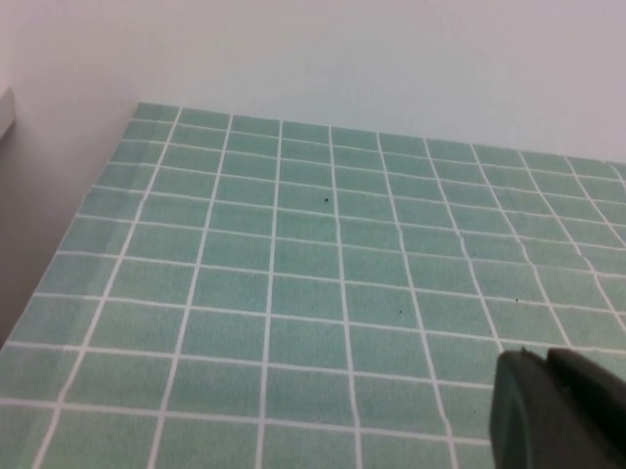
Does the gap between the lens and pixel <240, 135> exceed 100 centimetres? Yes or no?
no
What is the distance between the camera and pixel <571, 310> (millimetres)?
396 millimetres
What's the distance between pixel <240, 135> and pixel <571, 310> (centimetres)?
29.5 centimetres
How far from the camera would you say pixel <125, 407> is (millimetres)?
284 millimetres
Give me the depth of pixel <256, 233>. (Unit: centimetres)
40.8 centimetres
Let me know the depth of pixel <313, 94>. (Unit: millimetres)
536 millimetres
